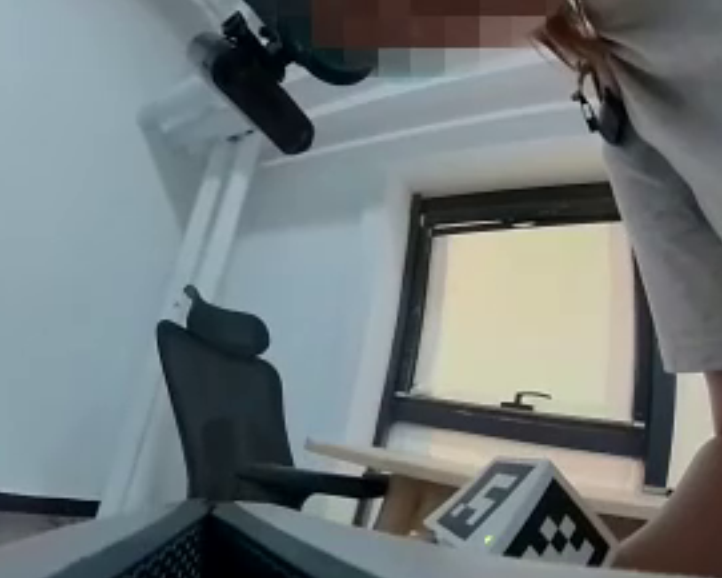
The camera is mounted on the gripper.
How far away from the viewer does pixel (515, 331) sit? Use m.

Roughly 1.564 m.

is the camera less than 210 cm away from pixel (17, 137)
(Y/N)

Y

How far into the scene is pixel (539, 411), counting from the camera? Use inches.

Pixel (539, 411) sits about 56.0 in away.

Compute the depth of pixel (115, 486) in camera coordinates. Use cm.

Somewhere near 133.9 cm.

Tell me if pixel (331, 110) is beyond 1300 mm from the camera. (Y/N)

Y

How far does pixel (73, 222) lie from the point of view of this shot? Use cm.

About 143.0 cm from the camera.

